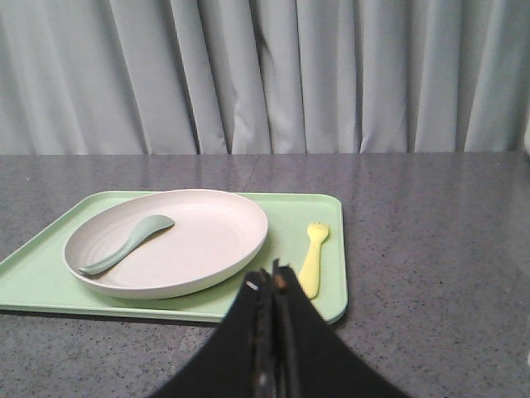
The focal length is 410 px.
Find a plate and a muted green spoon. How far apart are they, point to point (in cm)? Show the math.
Plate: pixel (218, 234), depth ≈ 50.8 cm
Muted green spoon: pixel (151, 224), depth ≈ 51.2 cm
Difference across the image ≈ 8.4 cm
Depth difference = 51.2 − 50.8 = 0.4 cm
Total distance = √(difference across the image² + depth difference²) = √(8.4² + 0.4²) = 8.4 cm
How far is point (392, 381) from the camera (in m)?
0.303
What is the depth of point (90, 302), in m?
0.403
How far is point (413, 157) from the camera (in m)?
0.755
